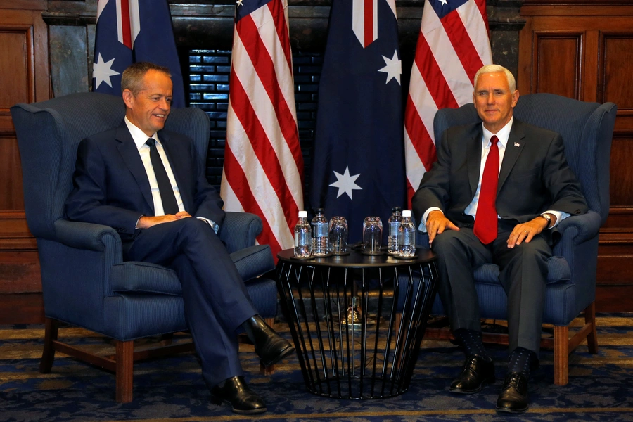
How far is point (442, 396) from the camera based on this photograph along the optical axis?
2.57m

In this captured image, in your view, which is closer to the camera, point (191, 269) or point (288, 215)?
point (191, 269)

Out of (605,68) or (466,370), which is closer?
(466,370)

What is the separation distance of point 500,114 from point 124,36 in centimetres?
203

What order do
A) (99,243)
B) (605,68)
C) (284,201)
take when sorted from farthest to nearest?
(605,68), (284,201), (99,243)

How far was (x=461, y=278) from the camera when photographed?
2707 mm

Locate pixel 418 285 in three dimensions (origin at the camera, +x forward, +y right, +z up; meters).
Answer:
(2.82, 0.40, -0.30)

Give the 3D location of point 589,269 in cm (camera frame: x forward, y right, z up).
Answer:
(298, 114, -25)

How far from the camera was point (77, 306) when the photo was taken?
2.66m

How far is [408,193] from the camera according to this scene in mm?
3910

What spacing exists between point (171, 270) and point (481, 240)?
49.7 inches

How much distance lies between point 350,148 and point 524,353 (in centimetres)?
170

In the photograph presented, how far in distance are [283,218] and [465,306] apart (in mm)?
1415

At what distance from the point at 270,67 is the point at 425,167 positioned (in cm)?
100

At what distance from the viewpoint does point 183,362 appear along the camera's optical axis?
309cm

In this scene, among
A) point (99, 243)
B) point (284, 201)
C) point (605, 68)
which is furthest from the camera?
point (605, 68)

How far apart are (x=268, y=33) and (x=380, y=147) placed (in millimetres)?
863

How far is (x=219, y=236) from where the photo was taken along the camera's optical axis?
3016 mm

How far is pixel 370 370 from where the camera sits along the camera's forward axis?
288 centimetres

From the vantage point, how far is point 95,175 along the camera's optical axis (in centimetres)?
279

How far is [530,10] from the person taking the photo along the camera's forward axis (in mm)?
4461

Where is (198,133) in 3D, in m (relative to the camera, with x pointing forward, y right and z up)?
(3.32, -0.55, 0.36)

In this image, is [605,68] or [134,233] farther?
[605,68]
